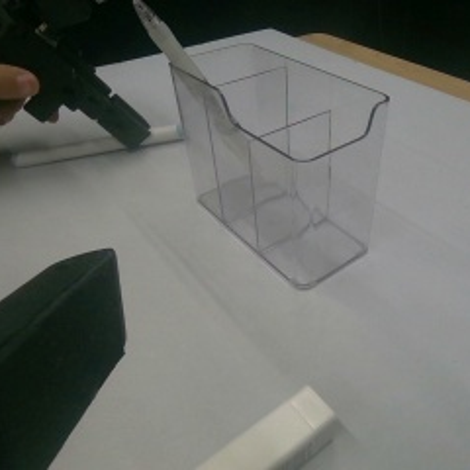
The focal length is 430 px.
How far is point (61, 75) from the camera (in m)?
0.31
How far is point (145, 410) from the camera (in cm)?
19.4
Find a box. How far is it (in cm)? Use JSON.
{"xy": [251, 159], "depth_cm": 22.3}
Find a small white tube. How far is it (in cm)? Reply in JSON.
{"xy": [163, 134], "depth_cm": 38.8}
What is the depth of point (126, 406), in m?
0.20
